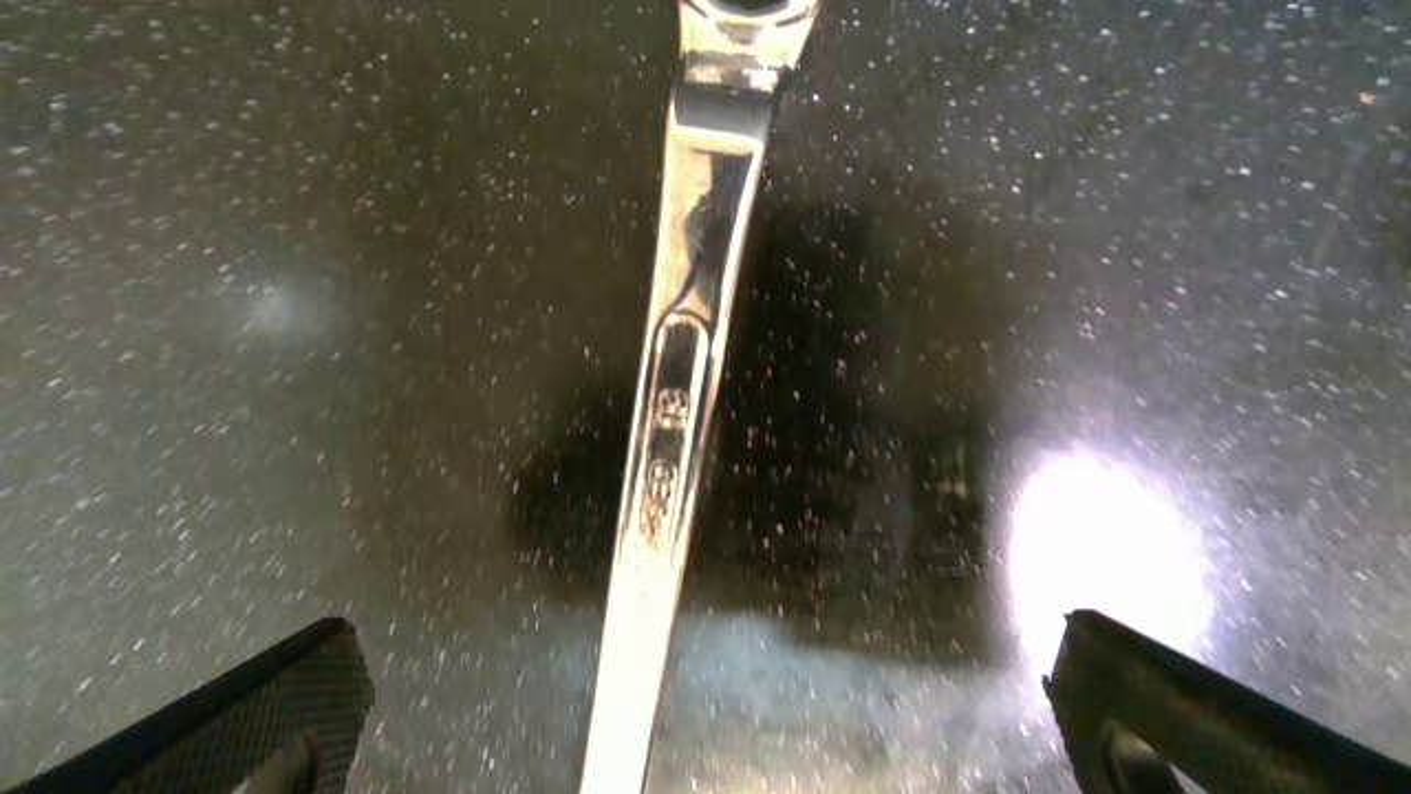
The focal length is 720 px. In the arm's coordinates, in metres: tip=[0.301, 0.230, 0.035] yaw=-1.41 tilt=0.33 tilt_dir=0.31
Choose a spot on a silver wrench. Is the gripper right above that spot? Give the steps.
Silver wrench: at (741, 45)
Where the gripper would land: (709, 590)
Gap right in the image ≈ 0.004 m
Gap up in the image ≈ 0.086 m
Image right, in the arm's axes = (cos(yaw), sin(yaw)) = (cos(-1.41), sin(-1.41)) = (0.160, -0.987)
Image up, in the arm's axes = (-sin(yaw), cos(yaw)) = (0.987, 0.160)
Move = gap right · image right + gap up · image up = 0.004 · (0.160, -0.987) + 0.086 · (0.987, 0.160) = (0.086, 0.010) m
New position = tip + move = (0.301, 0.230) + (0.086, 0.010) = (0.387, 0.240) m
Length of the move = √(0.086² + 0.010²) = 0.087 m
Lined up (within 0.02 m)? 0.087 ≥ 0.02, so no
